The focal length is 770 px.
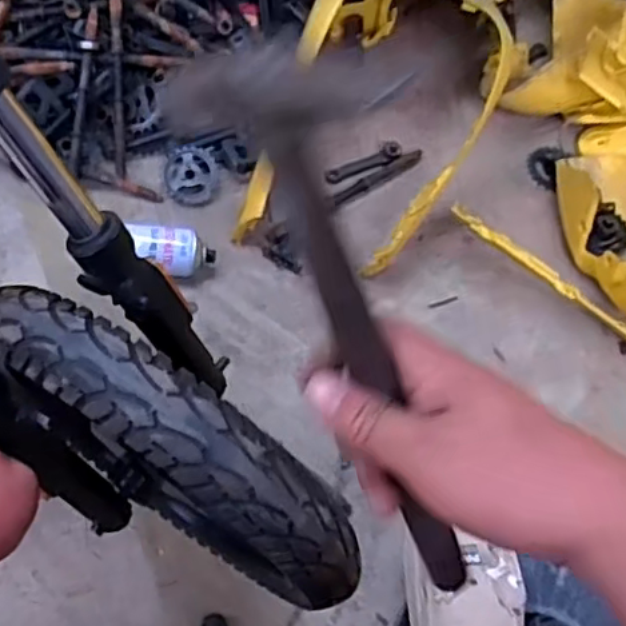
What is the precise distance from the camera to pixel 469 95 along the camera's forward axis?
1379 millimetres

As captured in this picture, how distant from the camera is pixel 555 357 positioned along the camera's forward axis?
1.143 m

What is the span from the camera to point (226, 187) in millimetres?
1159

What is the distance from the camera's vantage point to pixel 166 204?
113.8 cm

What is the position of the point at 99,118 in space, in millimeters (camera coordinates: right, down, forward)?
(-324, -294, 1134)

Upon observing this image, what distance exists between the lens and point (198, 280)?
1.093 m

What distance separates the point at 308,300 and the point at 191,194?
24.2cm

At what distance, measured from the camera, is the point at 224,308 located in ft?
3.617

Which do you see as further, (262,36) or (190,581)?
(262,36)

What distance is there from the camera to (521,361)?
1145 millimetres

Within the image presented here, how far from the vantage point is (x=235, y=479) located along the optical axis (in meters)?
0.473

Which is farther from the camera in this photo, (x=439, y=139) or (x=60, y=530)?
(x=439, y=139)

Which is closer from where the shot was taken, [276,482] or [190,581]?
[276,482]

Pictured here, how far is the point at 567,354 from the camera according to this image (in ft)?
3.784

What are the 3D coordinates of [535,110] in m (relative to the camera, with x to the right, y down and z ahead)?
(0.369, -0.342, 1.379)

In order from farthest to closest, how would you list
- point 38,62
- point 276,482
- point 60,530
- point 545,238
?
point 545,238 → point 38,62 → point 60,530 → point 276,482

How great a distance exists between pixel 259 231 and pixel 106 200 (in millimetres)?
235

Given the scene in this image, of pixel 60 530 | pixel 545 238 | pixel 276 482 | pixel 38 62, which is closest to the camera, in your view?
pixel 276 482

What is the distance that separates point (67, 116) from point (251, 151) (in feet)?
0.934

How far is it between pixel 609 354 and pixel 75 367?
3.007ft

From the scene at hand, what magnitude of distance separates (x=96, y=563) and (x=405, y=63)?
0.983m

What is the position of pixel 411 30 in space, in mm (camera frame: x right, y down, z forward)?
(164, -492, 1393)

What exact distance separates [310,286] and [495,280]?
0.294 m
